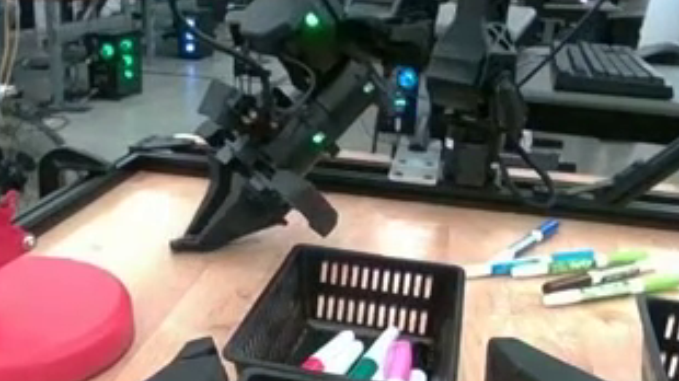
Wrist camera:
Query: Which is further off, pixel <246, 163> or pixel <38, 316>?
Result: Pixel <246, 163>.
Query: How far does pixel <204, 373> lie from the point of view of this shot? A rough figure will do.
Result: Approximately 9 cm.
Query: How far is pixel <443, 235> away from pixel <246, 163>? A rough figure will do.
Result: Approximately 21 cm.
Query: Next: pixel <443, 235> or pixel <314, 75>, which is closer to the camera?
Result: Pixel <314, 75>.
Query: What depth does the camera see pixel <178, 296> at? A rough figure will do.
Result: Approximately 51 cm.
Query: How far apart are pixel <469, 130> and pixel <314, 75> in real space, point to point? A rough figure will do.
Result: Approximately 24 cm.
Query: How long would a straight line from pixel <204, 373> to pixel <38, 316> be? A rough figure will do.
Result: Approximately 37 cm.
